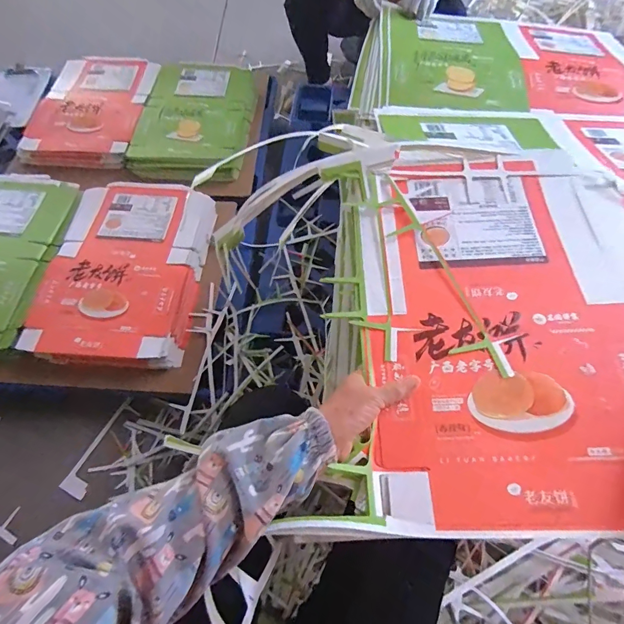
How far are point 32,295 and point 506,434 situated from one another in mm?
947

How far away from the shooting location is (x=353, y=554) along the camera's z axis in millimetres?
504

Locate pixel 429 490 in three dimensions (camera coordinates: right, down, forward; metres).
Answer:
(0.117, 0.177, 0.372)

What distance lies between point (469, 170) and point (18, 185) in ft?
3.588

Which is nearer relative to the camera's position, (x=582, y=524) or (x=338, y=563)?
(x=582, y=524)

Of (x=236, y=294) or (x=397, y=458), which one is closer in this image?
(x=397, y=458)

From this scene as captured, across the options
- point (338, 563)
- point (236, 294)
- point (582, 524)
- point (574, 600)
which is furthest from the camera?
point (236, 294)

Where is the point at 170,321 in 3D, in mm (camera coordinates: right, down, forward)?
(-296, 20, 785)

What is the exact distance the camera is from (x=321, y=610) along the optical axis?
1.572 feet

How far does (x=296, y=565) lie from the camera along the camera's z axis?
76.1 cm

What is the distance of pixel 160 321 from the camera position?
0.773m

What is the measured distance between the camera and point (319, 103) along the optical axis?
1.310m

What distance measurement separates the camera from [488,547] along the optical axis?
678 mm

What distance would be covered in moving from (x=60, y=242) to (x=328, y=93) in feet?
3.226

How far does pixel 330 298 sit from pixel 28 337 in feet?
2.110

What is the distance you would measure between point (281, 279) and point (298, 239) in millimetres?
145

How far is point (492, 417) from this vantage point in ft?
1.288

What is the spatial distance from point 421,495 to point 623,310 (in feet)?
1.031

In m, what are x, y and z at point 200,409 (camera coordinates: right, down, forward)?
(-0.237, 0.207, 0.799)

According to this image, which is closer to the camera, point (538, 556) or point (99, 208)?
point (538, 556)

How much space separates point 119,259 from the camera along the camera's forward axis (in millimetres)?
854

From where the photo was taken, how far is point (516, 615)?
0.626m

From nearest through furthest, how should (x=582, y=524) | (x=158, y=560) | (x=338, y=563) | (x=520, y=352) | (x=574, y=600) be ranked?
1. (x=158, y=560)
2. (x=582, y=524)
3. (x=520, y=352)
4. (x=338, y=563)
5. (x=574, y=600)
